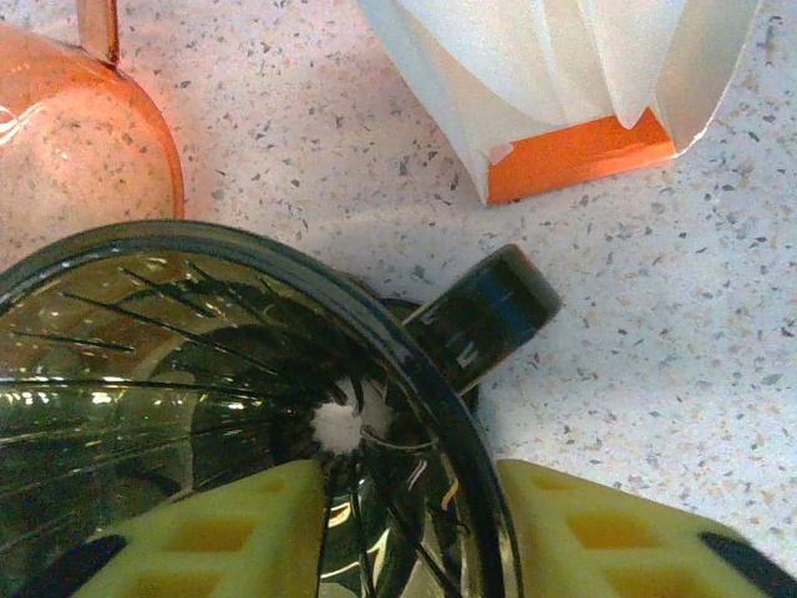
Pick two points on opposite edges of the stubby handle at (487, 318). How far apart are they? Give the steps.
Physical size ≈ 1.3 cm
Edges: (457, 281), (513, 351)
Size in the image = √((513 − 457)² + (351 − 281)²) = 90 px
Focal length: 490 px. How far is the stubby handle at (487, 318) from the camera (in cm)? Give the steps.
Depth = focal length × physical size / size in the image = 490 × 1.3 / 90 = 7.1 cm
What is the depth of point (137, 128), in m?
0.165
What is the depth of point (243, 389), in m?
0.135
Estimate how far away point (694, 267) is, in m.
0.131
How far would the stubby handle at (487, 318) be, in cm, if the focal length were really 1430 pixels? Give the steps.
Depth = focal length × physical size / size in the image = 1430 × 1.3 / 90 = 20.7 cm
